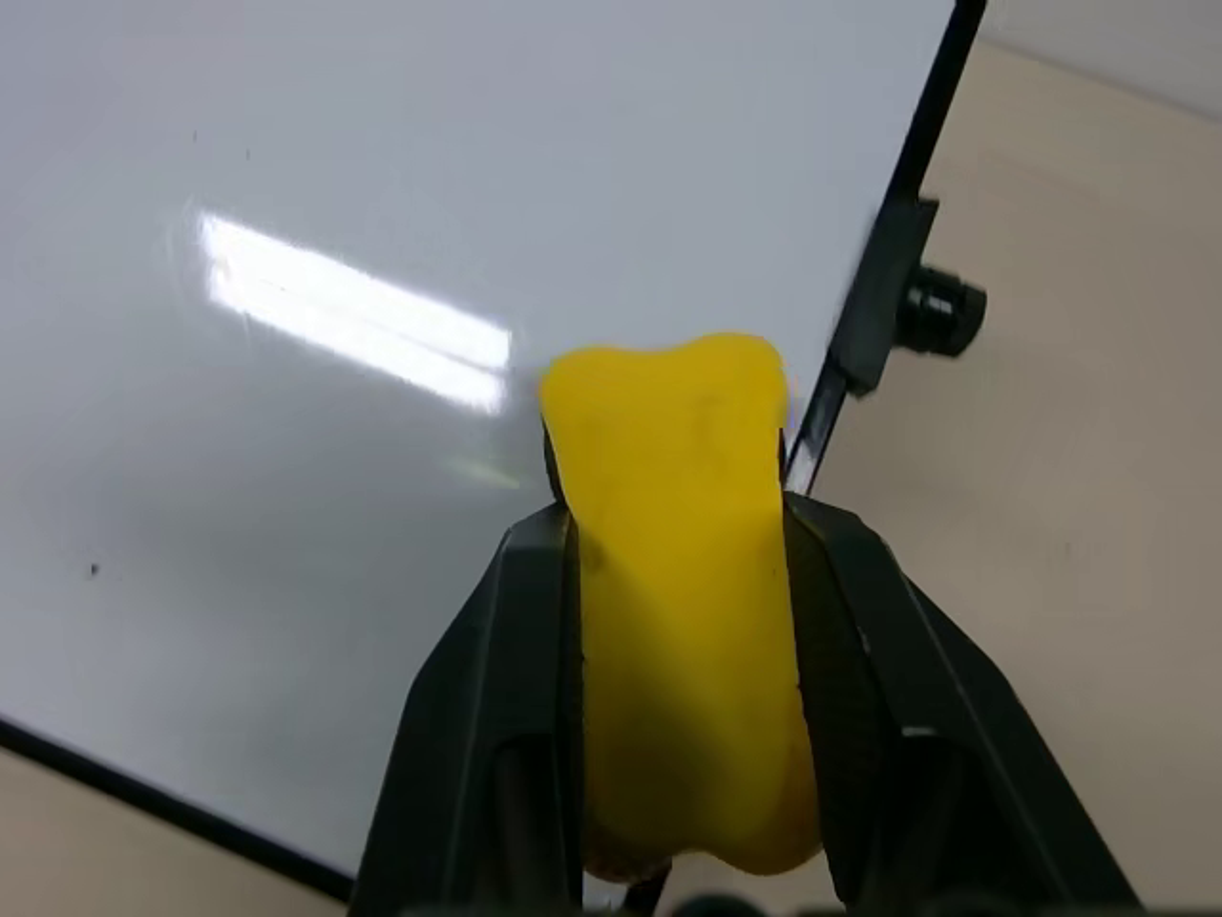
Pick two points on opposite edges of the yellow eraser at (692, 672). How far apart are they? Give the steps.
Actual size ≈ 6.3 cm
Opposite edges: (658, 350), (712, 854)
Size in pixels = √((712 - 658)² + (854 - 350)²) = 507 px
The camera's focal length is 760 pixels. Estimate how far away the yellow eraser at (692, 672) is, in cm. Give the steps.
Distance = focal length · actual size / size in pixels = 760 · 6.3 / 507 = 9.4 cm
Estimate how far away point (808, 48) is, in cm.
12.8
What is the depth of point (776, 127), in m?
0.128
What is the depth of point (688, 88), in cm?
12.9
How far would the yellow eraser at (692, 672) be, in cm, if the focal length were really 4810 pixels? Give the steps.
Distance = focal length · actual size / size in pixels = 4810 · 6.3 / 507 = 59.8 cm
